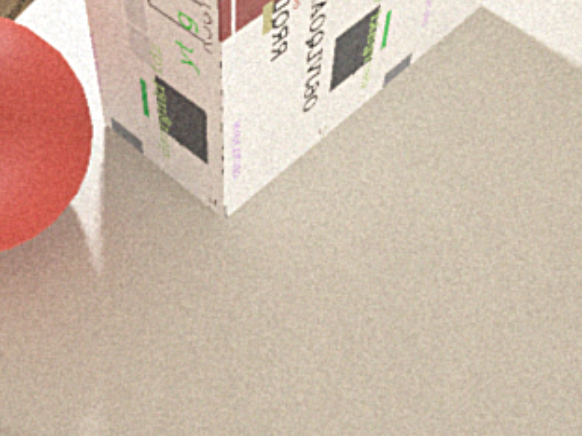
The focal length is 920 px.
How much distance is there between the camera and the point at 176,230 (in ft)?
1.07

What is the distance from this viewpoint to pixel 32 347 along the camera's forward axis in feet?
0.98

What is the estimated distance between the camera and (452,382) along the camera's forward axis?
29.9cm

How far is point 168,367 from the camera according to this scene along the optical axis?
0.974 ft

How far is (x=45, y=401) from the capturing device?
288 millimetres

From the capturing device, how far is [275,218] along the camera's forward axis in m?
0.33

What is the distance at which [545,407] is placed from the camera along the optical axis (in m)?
0.30

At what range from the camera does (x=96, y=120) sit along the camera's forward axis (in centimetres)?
35.6

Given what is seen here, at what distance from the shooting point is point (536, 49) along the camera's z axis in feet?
1.28
